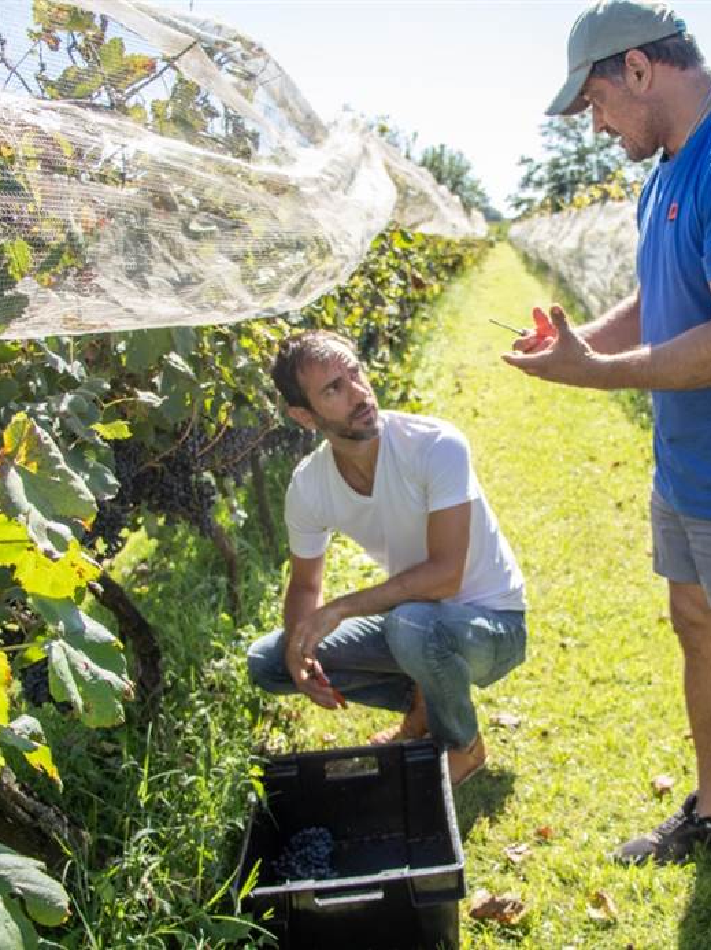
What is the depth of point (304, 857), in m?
2.918
